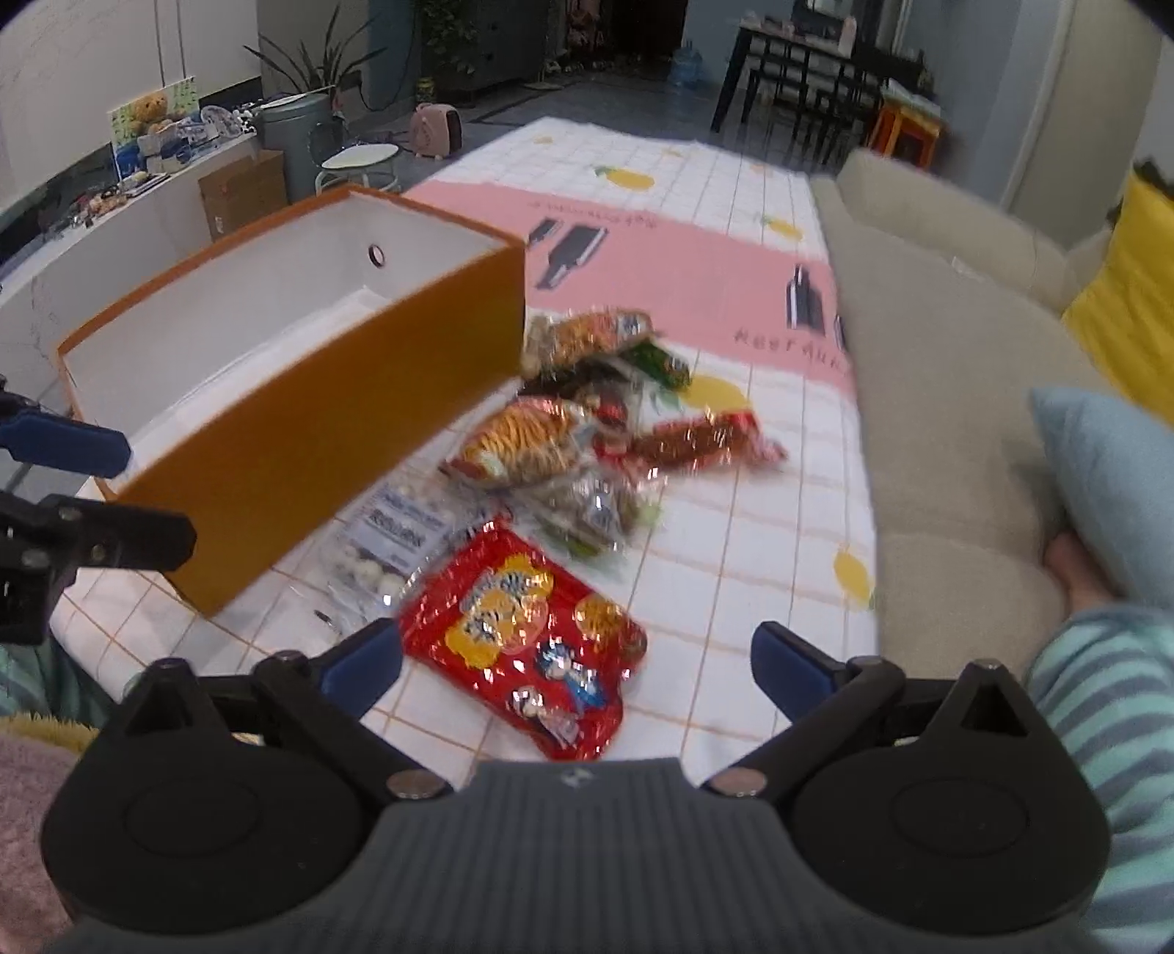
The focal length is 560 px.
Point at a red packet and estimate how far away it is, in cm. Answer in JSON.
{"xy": [503, 621], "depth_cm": 26.9}
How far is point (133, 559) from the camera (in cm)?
10.2
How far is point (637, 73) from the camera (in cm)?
383.9
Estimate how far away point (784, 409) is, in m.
0.43
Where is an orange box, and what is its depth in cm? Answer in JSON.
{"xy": [381, 343], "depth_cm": 30.5}
